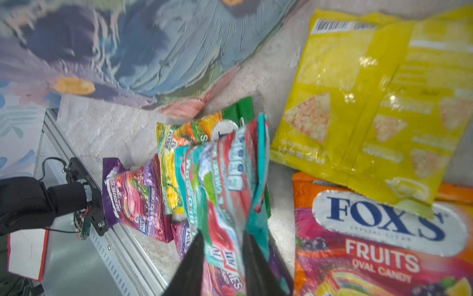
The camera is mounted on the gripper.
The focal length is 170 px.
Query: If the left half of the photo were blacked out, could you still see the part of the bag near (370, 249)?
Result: Yes
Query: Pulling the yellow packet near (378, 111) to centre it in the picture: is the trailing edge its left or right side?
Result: Right
